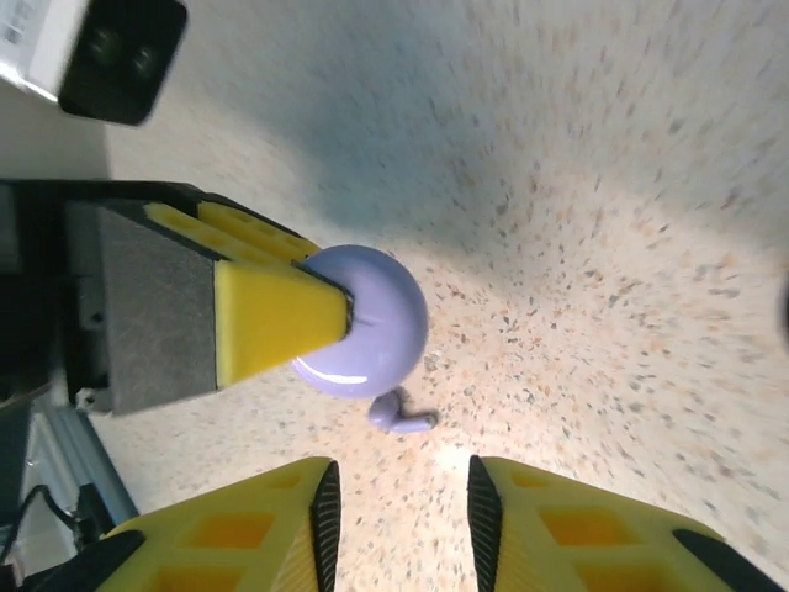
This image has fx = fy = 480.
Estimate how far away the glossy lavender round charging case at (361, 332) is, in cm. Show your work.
True size ≈ 4.6 cm
Edges: (354, 397), (371, 248)
Size in pixels = √((371 − 354)² + (397 − 248)²) = 150 px
Depth = focal length × true size / size in pixels = 480 × 4.6 / 150 = 14.7 cm
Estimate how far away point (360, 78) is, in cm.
23.8
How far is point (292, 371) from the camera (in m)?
0.274
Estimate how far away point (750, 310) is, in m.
0.137
